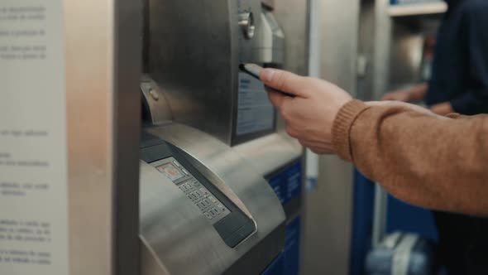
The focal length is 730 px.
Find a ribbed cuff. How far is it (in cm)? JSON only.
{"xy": [346, 127], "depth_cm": 101.4}
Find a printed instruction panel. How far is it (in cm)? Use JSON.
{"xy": [253, 107], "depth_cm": 139.0}
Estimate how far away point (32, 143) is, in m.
0.837
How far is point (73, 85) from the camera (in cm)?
82.0
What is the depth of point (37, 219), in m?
0.847
